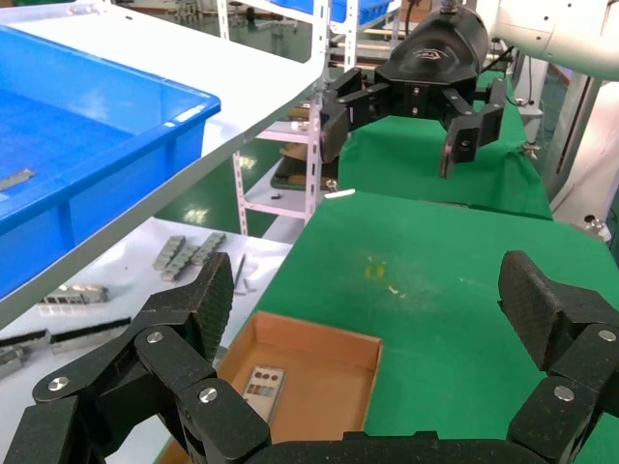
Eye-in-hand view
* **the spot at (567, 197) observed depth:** 186.8cm
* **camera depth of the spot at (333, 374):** 55.5cm
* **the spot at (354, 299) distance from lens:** 68.6cm
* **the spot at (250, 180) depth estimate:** 255.1cm
